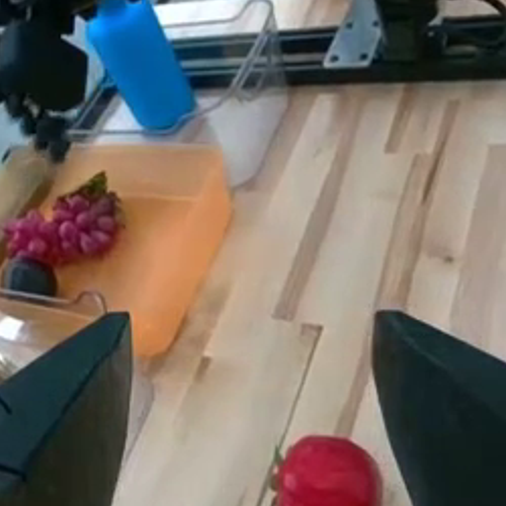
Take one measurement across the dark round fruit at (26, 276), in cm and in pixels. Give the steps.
Real span ≈ 4.5 cm
Endpoints: (5, 273), (55, 280)
Span in pixels = √((55 - 5)² + (280 - 273)²) = 50 px
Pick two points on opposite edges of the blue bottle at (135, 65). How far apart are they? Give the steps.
Real span ≈ 8.1 cm
Endpoints: (104, 80), (172, 48)
Span in pixels = √((172 - 104)² + (80 - 48)²) = 75 px
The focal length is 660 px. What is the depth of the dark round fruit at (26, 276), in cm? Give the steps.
Depth = focal length · real span / span in pixels = 660 · 4.5 / 50 = 59.4 cm
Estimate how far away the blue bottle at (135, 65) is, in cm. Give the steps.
Depth = focal length · real span / span in pixels = 660 · 8.1 / 75 = 71.3 cm
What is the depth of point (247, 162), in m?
0.649
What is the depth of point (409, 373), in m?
0.091
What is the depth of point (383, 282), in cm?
50.5
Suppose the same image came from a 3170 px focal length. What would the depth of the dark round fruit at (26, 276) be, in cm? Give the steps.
Depth = focal length · real span / span in pixels = 3170 · 4.5 / 50 = 285.3 cm
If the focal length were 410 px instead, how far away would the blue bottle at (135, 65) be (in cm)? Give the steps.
Depth = focal length · real span / span in pixels = 410 · 8.1 / 75 = 44.3 cm
